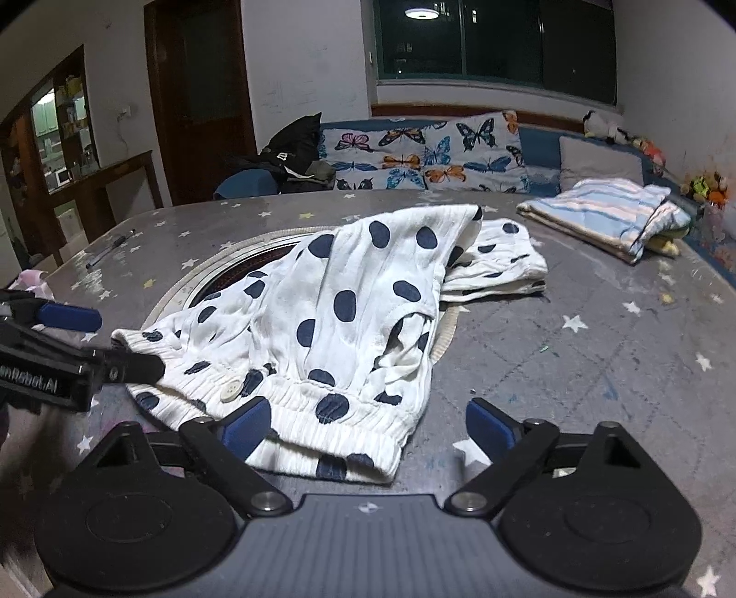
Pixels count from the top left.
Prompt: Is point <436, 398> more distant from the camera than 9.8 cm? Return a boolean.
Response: True

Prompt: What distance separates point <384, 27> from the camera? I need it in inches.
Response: 78.4 in.

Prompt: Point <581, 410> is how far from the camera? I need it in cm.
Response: 18.3 cm.

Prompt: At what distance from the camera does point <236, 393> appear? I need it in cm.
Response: 19.1 cm.

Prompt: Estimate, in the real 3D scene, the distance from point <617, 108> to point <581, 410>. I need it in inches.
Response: 127.8 in.

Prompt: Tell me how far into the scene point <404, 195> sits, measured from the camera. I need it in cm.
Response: 55.6 cm.

